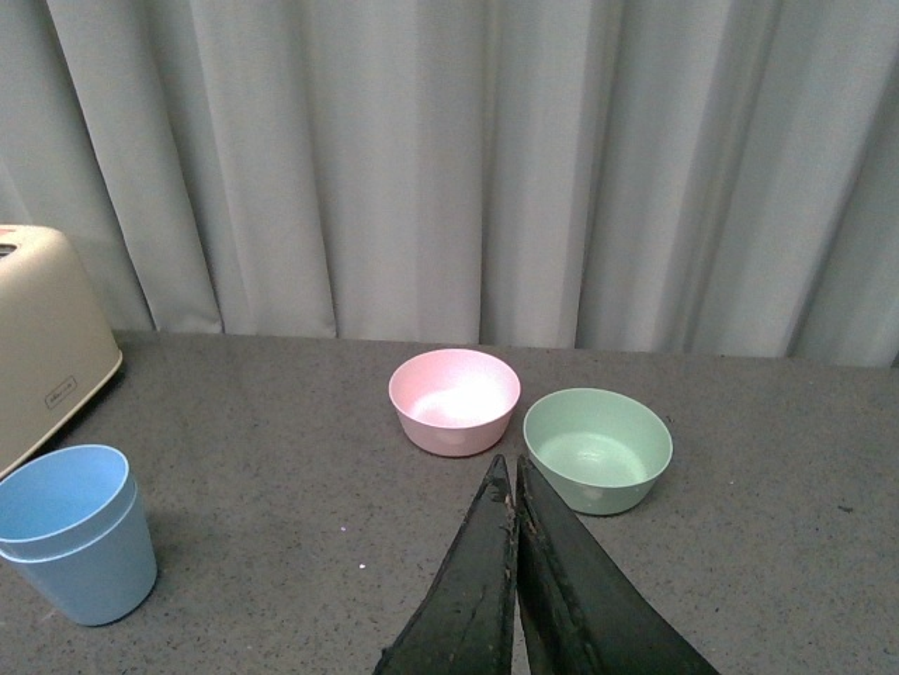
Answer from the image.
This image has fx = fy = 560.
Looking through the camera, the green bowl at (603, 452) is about 50 centimeters away.
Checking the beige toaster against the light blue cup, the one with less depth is the light blue cup.
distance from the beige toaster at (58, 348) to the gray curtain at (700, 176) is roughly 63 centimeters
